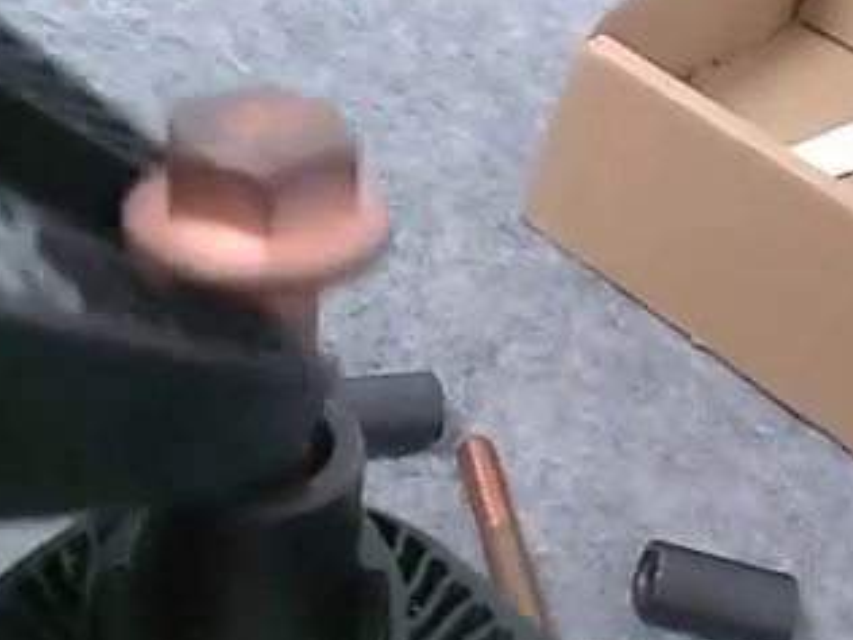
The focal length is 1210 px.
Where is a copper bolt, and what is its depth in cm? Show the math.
Position in the image: (257, 201)
Opposite edges: (168, 144), (374, 257)
Span in the image = √((374 − 168)² + (257 − 144)²) = 235 px
Real span ≈ 1.9 cm
Depth = focal length × real span / span in the image = 1210 × 1.9 / 235 = 9.8 cm
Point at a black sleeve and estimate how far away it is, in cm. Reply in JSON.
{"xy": [246, 584], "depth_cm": 11.5}
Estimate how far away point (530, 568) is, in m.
0.29
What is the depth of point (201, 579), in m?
0.12
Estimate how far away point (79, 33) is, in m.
0.40
